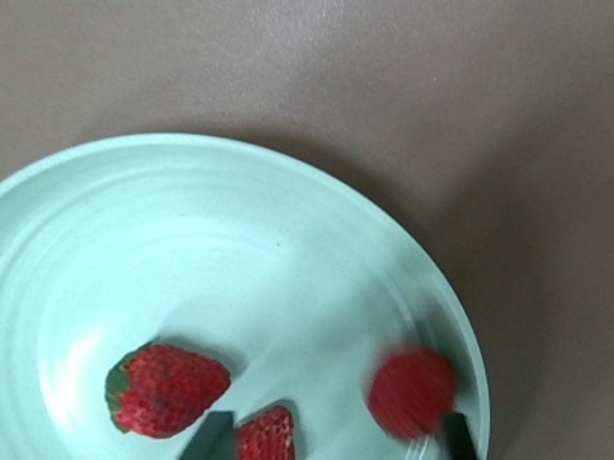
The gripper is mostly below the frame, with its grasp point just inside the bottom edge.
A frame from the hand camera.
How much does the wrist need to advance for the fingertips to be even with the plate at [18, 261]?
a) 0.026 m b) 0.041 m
b
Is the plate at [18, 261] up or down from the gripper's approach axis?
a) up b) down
a
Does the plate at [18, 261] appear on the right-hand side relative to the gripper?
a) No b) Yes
a
